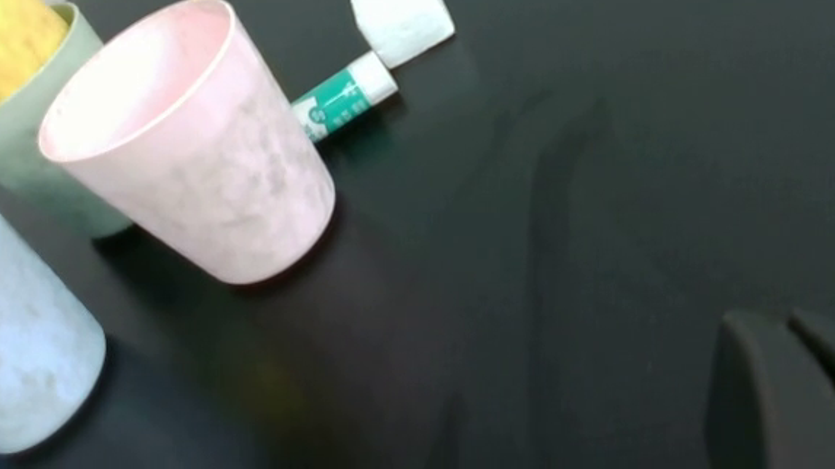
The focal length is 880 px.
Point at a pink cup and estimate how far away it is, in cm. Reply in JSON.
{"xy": [197, 150], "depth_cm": 24.7}
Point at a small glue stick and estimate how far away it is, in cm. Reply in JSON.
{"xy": [338, 96], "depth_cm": 32.5}
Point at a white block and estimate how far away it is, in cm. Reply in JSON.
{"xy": [401, 10], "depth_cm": 33.8}
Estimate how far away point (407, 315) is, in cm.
25.2
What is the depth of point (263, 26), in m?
0.427
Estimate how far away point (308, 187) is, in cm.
28.5
